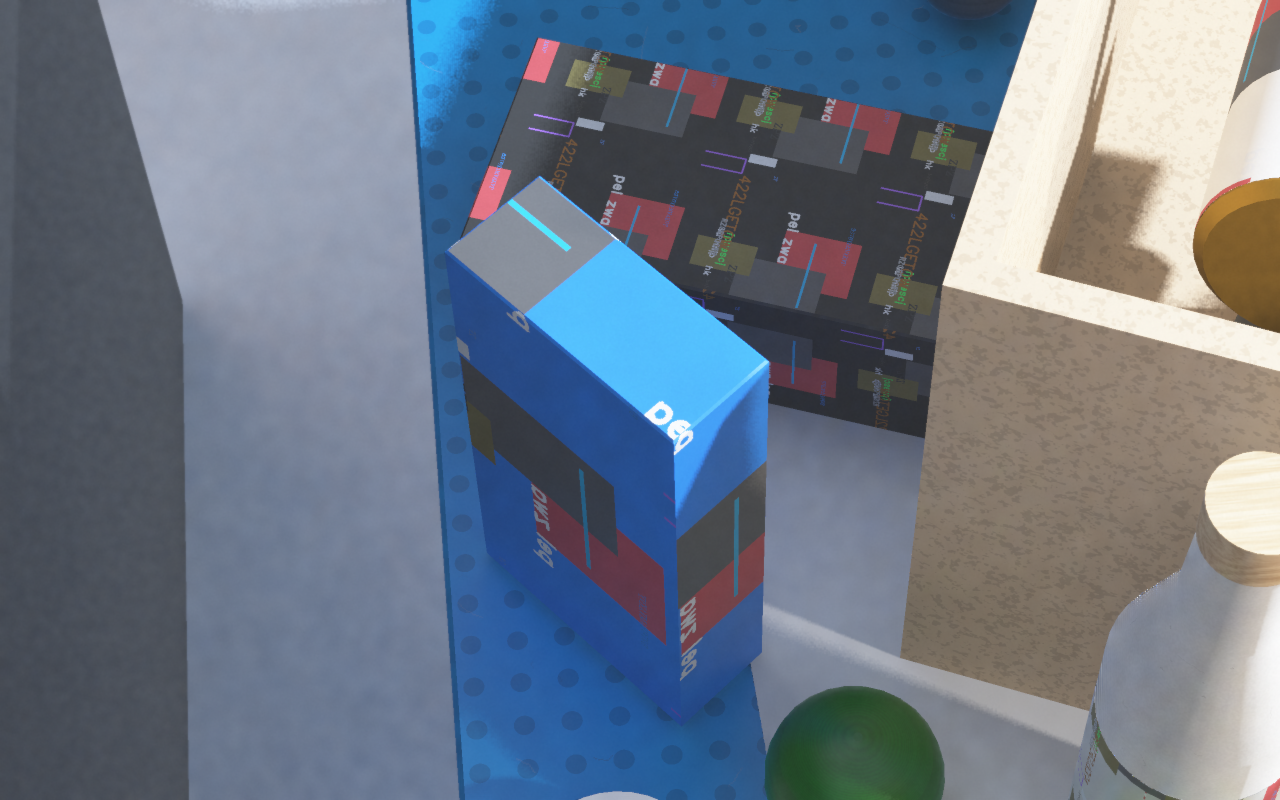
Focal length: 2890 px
Please tell me the depth of the box at (614, 446) as seen from the camera. Round it. 84 cm
Please tell me the depth of the spot at (491, 459) as seen from the camera. Round it. 92 cm
Please tell me the depth of the spot at (491, 387) as seen from the camera. Round it. 88 cm
Please tell me the depth of the spot at (250, 207) as seen from the camera. Round it. 190 cm
Please tell me the depth of the spot at (1112, 645) as seen from the camera. Round it. 81 cm
Please tell me the depth of the spot at (1168, 153) as seen from the camera. Round it. 107 cm
How much is the distance from the spot at (250, 207) to the box at (614, 446)? Round it. 110 cm
